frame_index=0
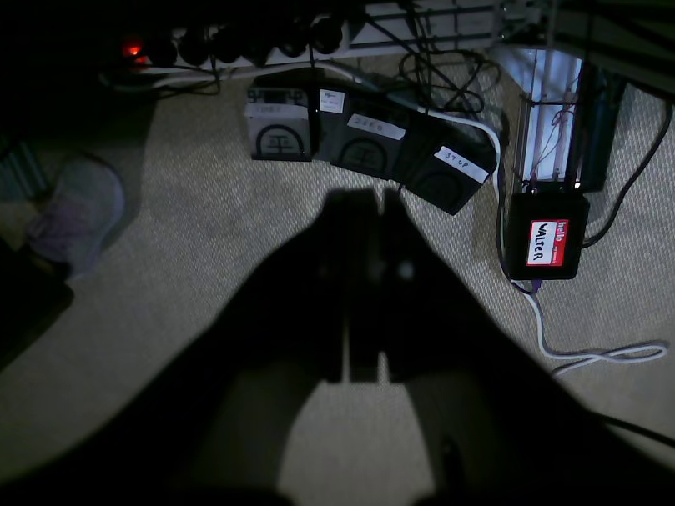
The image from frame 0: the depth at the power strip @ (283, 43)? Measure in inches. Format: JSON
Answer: {"result_in": 21.2}
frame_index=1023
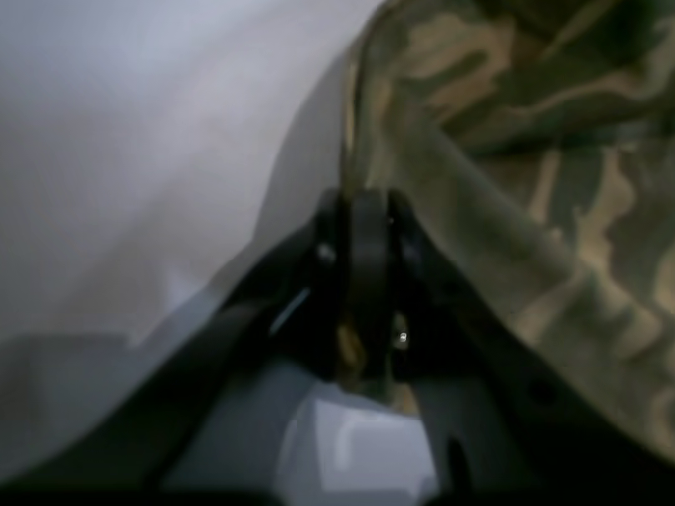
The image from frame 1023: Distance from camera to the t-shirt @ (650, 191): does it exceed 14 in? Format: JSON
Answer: {"result": false}
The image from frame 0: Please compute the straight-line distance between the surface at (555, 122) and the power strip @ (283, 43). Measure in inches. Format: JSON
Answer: {"result_in": 13.6}
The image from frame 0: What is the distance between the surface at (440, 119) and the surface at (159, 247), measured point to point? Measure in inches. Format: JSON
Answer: {"result_in": 19.5}
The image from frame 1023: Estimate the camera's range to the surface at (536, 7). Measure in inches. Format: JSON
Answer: {"result_in": 5.5}
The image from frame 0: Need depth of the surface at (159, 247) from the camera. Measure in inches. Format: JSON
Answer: {"result_in": 30.3}
